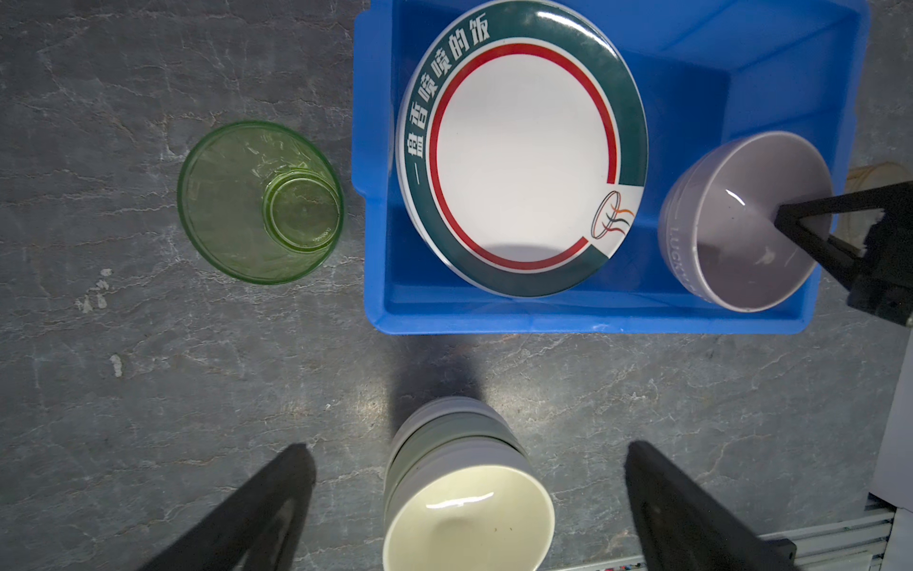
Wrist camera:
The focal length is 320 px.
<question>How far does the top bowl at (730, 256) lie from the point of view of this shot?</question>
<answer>26.9 centimeters</answer>
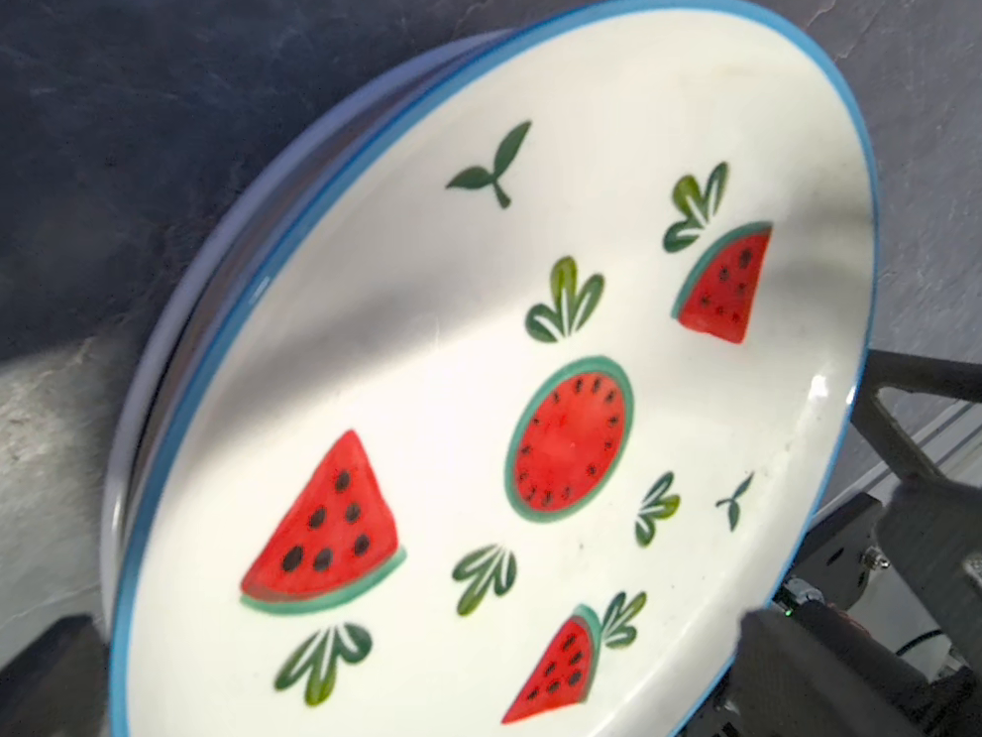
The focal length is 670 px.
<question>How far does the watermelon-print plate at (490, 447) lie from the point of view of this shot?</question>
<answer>15.4 centimeters</answer>
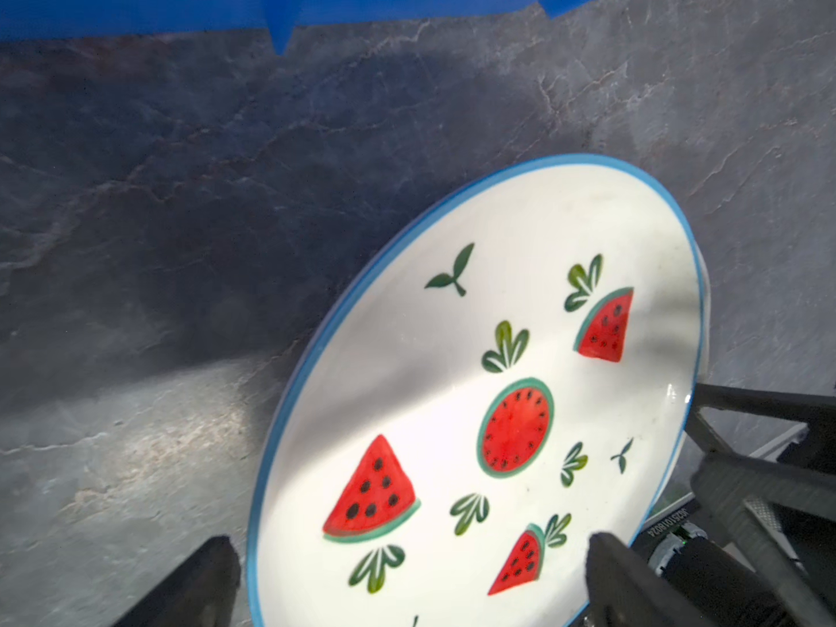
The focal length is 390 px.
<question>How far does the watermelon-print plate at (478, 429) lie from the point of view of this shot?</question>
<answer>14.7 centimeters</answer>
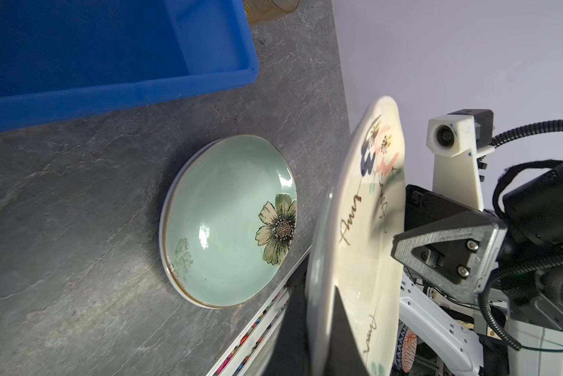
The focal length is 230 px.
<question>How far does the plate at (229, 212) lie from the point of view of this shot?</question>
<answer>27.7 centimeters</answer>
